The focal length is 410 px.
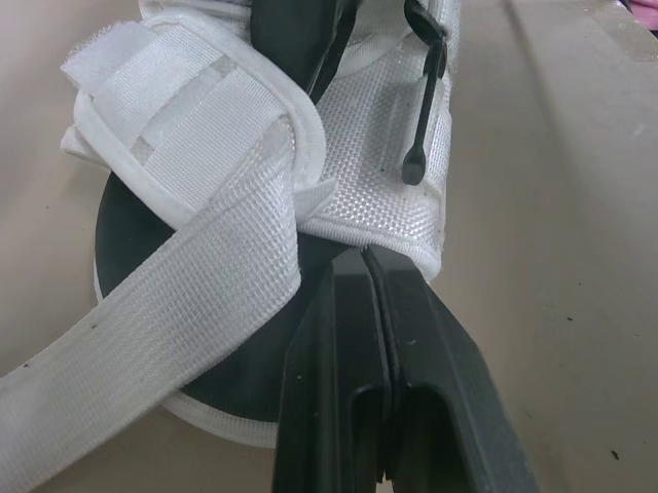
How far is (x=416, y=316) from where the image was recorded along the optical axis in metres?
0.064

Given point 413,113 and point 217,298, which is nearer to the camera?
point 217,298

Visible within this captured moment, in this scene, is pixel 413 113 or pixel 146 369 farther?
pixel 413 113

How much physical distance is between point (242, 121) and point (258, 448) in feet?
0.241

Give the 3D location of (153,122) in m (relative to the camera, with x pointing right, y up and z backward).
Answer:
(-0.045, 0.031, -0.103)

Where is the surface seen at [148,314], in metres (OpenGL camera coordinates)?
(-0.037, -0.014, -0.082)

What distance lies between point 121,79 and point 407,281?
93mm

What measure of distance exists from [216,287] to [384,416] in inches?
1.57

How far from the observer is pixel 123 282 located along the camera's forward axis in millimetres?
83

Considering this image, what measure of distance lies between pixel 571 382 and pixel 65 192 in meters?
0.150

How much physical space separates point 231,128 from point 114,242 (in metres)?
0.048

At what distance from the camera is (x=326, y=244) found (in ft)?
0.318

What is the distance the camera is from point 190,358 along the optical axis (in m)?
0.081

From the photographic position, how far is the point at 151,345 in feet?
0.272

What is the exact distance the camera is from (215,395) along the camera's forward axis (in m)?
0.086

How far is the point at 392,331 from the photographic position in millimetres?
61

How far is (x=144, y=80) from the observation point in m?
0.106

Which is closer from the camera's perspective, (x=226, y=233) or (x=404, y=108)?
(x=226, y=233)

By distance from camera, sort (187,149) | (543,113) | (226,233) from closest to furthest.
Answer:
1. (226,233)
2. (187,149)
3. (543,113)

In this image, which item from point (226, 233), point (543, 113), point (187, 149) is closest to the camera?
point (226, 233)

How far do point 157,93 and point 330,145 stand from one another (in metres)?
0.047

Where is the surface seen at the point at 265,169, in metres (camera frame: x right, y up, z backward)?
(-0.013, 0.015, -0.083)

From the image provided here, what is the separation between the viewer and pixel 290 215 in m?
0.082
